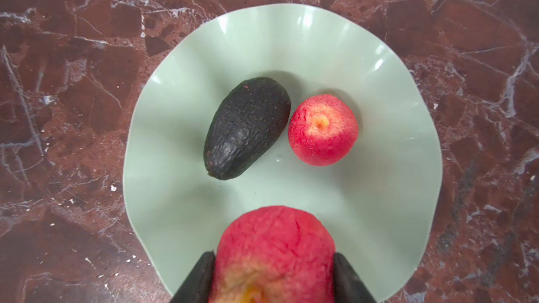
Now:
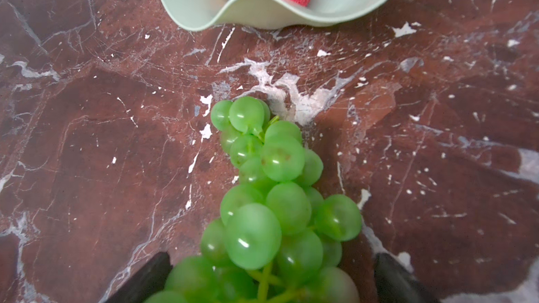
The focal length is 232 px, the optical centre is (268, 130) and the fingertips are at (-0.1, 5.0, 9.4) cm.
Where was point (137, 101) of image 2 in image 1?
[110, 267]
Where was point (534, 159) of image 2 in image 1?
out of view
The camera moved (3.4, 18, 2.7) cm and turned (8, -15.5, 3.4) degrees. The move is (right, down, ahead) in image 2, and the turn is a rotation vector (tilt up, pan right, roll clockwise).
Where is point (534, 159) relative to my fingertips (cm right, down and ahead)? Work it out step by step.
Same point in image 1: out of view, so can't triangulate
Estimated depth ≈ 10.4 cm
Right of the camera = (x - centre x) · depth / focal length = (534 - 268) · 10.4 / 232 = 11.9 cm
Down from the camera = (y - centre y) · depth / focal length = (159 - 130) · 10.4 / 232 = 1.3 cm
Offset = (right, down, depth) - fingertips = (11.9, 1.3, 10.4) - (-0.1, 5.0, 9.4) = (12.0, -3.7, 1.0) cm
Would the fingertips close on that exact spot? no
